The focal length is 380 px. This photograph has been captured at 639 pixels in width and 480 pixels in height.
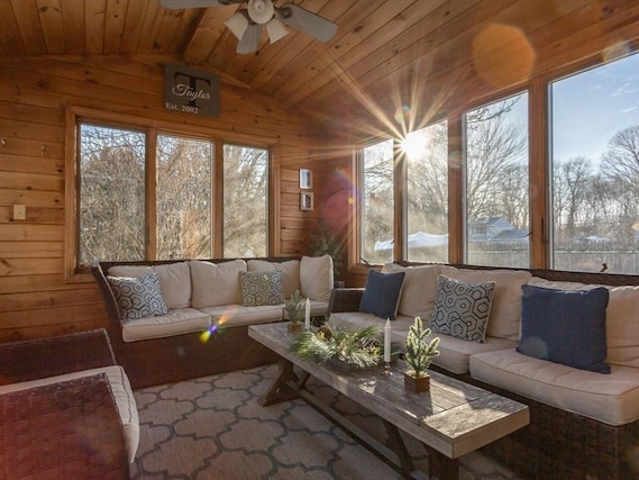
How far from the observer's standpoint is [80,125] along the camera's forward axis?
3652 millimetres

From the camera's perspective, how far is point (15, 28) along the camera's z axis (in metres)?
2.93

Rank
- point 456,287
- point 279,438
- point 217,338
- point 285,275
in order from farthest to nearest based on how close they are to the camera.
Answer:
point 285,275 → point 217,338 → point 456,287 → point 279,438

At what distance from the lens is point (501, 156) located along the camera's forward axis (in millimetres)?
3281

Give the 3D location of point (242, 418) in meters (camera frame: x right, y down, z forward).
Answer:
(-0.48, 1.11, 2.35)

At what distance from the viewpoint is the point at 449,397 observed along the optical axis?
1.54 m

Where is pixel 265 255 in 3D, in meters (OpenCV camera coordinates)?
(-0.68, 0.20, 4.74)

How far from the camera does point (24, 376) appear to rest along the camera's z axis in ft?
5.86

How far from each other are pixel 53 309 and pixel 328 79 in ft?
11.6

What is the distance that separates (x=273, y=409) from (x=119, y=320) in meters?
1.36

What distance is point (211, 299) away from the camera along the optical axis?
3689 millimetres

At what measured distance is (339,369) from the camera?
1883mm

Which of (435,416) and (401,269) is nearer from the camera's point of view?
(435,416)

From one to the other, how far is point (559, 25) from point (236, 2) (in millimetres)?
2233

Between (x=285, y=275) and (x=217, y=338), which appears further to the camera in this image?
(x=285, y=275)

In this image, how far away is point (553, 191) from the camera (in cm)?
293

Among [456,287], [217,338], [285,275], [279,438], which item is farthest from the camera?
[285,275]

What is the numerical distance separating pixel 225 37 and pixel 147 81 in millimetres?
992

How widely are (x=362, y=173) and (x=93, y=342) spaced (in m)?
3.64

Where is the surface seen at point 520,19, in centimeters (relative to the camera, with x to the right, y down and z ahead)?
(143, -157, 273)

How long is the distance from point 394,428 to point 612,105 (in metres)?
2.61

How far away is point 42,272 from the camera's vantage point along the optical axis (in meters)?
3.42

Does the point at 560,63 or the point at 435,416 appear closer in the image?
the point at 435,416
